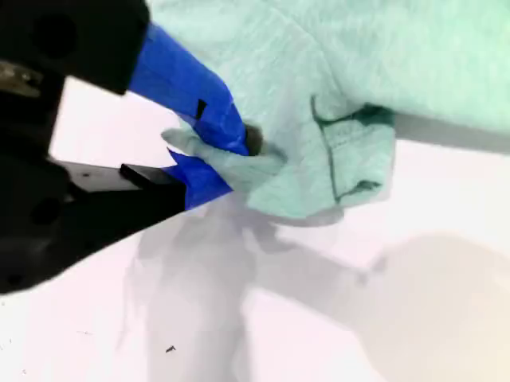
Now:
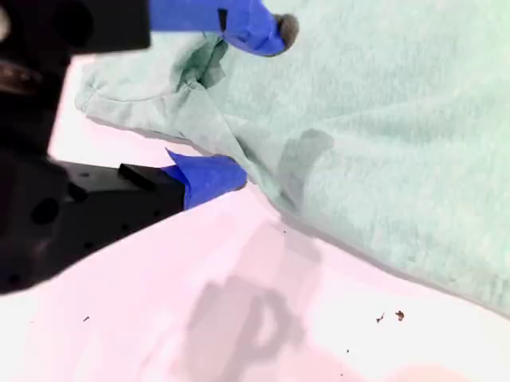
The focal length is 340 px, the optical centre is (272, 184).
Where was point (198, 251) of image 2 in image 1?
[461, 306]
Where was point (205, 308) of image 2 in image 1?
out of view
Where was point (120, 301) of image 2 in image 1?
[266, 359]
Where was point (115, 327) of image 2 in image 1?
out of view
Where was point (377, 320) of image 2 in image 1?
out of view
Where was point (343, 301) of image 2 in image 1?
out of view
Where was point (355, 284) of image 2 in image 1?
out of view
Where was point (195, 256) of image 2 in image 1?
[452, 315]
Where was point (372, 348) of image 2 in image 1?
out of view
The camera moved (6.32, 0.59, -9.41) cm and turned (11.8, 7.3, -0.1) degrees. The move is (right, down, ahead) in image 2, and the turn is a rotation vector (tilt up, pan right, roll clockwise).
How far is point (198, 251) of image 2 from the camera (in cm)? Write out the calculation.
In image 1: (461, 306)
Lens distortion: too large to triangulate
Depth by eye ≈ 16.1 cm
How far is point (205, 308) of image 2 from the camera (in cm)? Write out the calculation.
In image 1: out of view, so can't triangulate
Depth by eye ≈ 15.1 cm
